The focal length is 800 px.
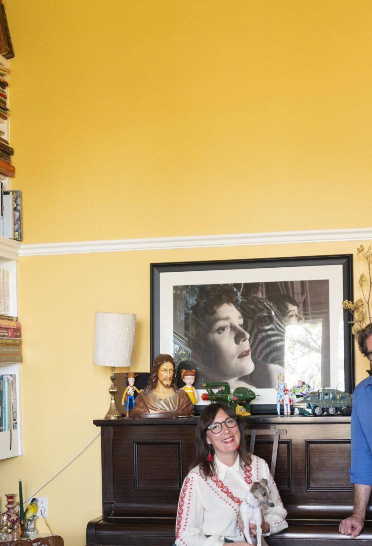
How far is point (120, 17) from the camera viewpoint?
495 cm

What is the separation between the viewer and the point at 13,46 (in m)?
5.11

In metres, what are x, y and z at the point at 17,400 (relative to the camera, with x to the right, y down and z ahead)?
(-1.01, 0.76, 4.78)

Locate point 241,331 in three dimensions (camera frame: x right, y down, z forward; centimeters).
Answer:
(31, 33, 445)

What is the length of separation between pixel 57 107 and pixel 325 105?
1.60m

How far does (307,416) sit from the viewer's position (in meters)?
4.05

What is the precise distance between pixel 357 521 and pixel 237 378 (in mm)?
1096

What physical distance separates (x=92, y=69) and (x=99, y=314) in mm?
1504

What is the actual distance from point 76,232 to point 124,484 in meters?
1.56

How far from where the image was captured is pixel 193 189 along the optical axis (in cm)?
471

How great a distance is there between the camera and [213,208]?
15.3 ft

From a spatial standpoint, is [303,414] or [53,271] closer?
[303,414]

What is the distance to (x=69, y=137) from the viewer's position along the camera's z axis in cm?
495

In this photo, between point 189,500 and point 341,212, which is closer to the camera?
point 189,500

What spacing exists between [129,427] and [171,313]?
2.44 feet

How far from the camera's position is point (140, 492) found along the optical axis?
13.5 feet

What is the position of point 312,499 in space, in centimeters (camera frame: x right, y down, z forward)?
(64, 115, 396)

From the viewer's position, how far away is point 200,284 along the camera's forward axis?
4.58 m

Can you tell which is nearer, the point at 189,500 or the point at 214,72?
the point at 189,500

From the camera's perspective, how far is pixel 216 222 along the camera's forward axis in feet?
15.2

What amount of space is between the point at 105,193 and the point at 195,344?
3.48 ft
